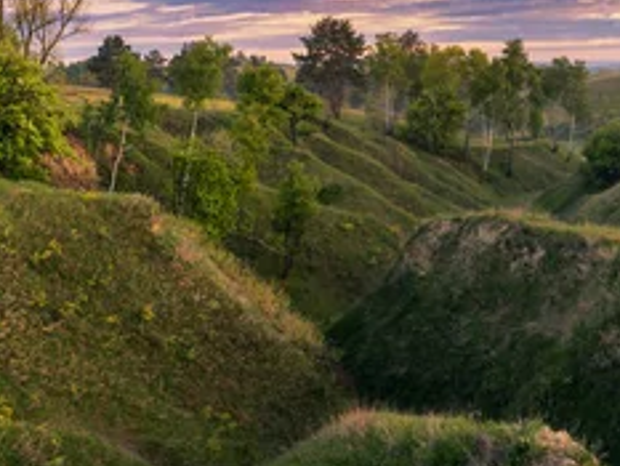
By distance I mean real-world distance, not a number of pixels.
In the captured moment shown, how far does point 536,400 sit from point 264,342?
13817 millimetres

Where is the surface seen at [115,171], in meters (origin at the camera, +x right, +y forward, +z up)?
(-17.55, 78.31, 5.67)

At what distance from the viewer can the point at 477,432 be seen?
17.6 metres

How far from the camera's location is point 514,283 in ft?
131

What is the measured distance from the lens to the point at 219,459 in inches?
1272

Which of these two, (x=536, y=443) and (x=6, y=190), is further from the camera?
(x=6, y=190)

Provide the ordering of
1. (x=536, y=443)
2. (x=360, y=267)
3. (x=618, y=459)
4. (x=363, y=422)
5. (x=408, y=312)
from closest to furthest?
(x=536, y=443) → (x=363, y=422) → (x=618, y=459) → (x=408, y=312) → (x=360, y=267)

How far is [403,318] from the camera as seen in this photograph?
44369 mm

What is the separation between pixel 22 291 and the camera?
125 ft

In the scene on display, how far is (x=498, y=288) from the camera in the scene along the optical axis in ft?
133

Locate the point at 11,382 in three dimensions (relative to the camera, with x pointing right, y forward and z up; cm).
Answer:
(-1123, 3311, -569)

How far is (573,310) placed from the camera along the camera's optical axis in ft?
117

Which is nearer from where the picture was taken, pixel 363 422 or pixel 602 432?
pixel 363 422

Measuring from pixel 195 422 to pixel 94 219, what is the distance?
1414 centimetres

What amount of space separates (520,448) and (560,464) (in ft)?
2.99

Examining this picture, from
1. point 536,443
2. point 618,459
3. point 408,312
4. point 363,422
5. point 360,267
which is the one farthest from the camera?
point 360,267

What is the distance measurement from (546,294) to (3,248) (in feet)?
83.1

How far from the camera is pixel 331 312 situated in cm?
6884

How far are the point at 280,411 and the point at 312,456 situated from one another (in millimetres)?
16778

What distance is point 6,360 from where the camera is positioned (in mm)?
34049

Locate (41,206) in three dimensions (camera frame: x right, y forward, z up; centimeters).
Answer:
(-1357, 4401, 138)

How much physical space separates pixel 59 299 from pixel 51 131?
1765 cm
